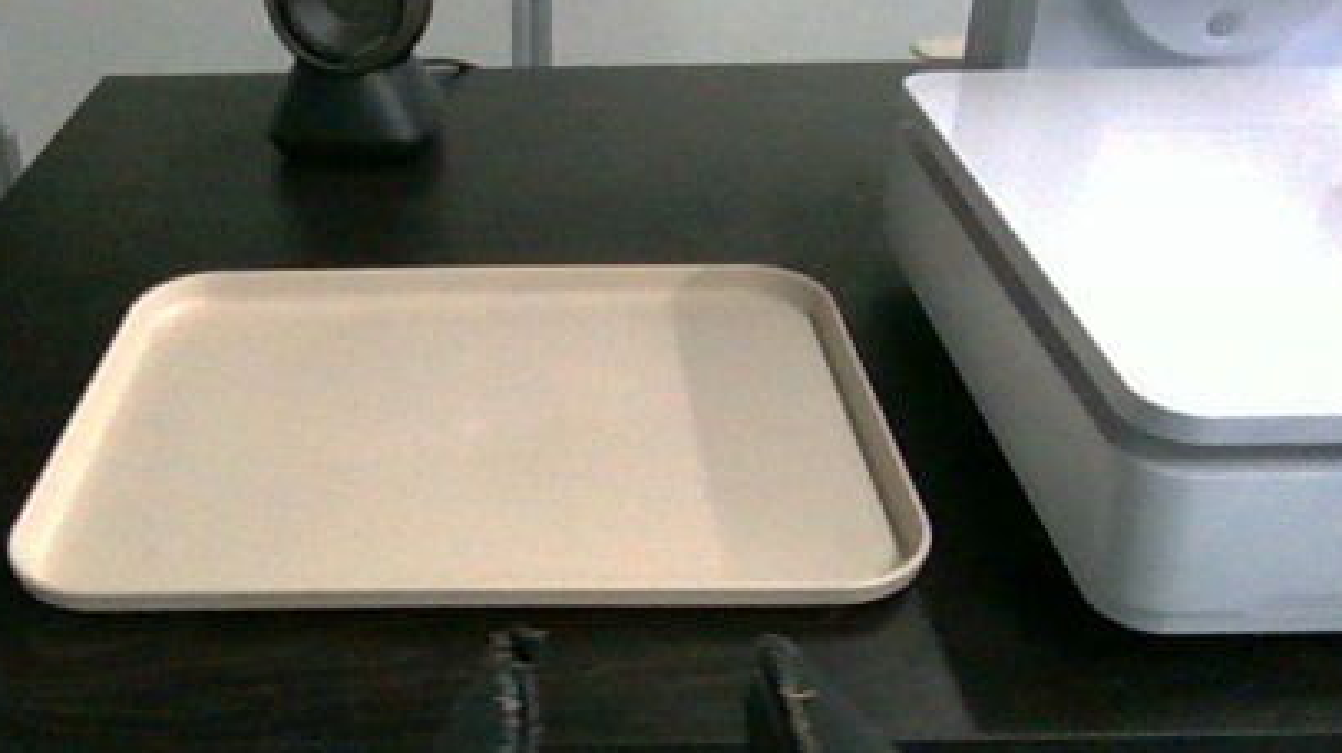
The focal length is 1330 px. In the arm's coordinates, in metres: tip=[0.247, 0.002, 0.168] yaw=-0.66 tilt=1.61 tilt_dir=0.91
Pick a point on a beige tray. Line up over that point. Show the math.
Beige tray: pixel (471, 434)
Spot straight below the gripper: below the picture
Offset right in the picture: about -0.025 m
Offset up in the picture: about 0.358 m
Picture right, in the arm's axes = (cos(yaw), sin(yaw)) = (cos(-0.66), sin(-0.66)) = (0.790, -0.613)
Picture up, in the arm's axes = (-sin(yaw), cos(yaw)) = (0.613, 0.790)
Move = offset right * picture right + offset up * picture up = -0.025 * (0.790, -0.613) + 0.358 * (0.613, 0.790) = (0.200, 0.298) m
Target = tip + move = (0.247, 0.002) + (0.200, 0.298) = (0.447, 0.300) m
Distance to move = sqrt(0.200^2 + 0.298^2) = 0.359 m
Already lined up (within 0.02 m)? 0.359 >= 0.02, so no
